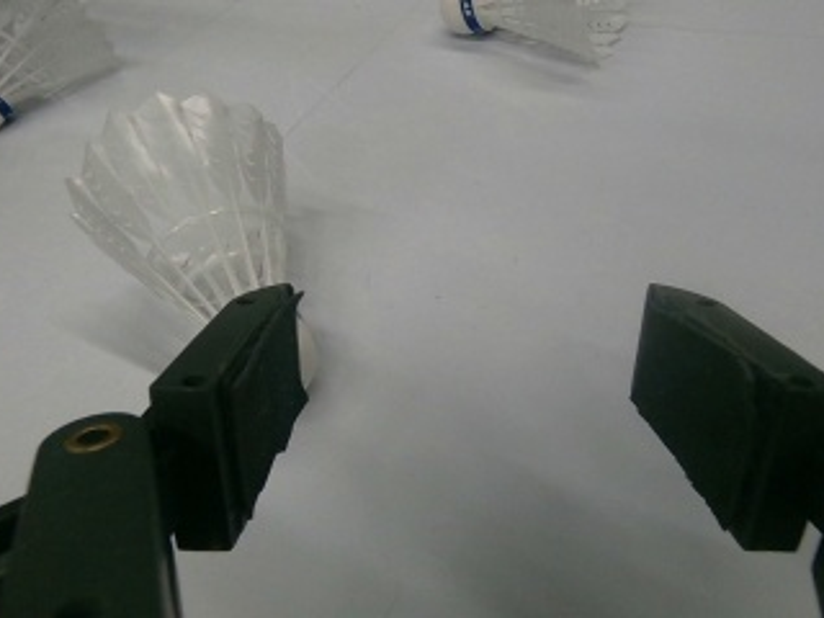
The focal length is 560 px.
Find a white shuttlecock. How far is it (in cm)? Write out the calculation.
Location: (176, 189)
Edges: (75, 207), (284, 207)
Size in pixels = 284 - 75 = 209 px
Physical size: about 5.4 cm
Depth = focal length * physical size / size in pixels = 560 * 5.4 / 209 = 14.5 cm
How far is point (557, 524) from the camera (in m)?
0.118
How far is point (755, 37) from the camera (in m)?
0.230
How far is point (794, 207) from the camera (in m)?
0.168
